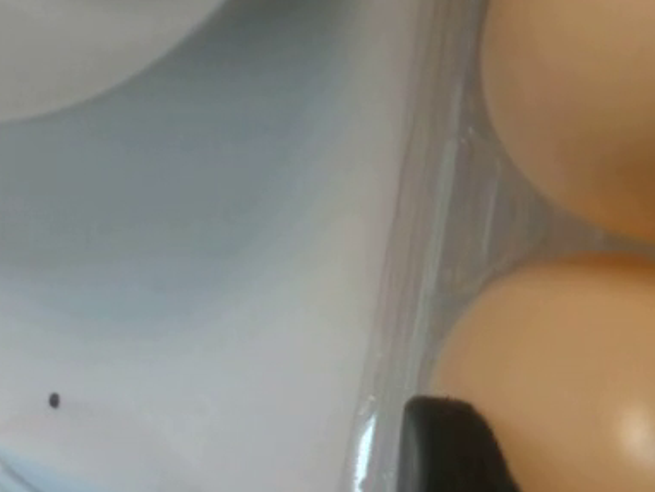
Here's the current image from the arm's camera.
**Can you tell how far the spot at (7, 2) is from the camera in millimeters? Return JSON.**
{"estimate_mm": 189}

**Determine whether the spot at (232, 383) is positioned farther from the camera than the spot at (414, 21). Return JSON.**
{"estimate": true}

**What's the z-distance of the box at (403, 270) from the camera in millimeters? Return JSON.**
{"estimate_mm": 175}

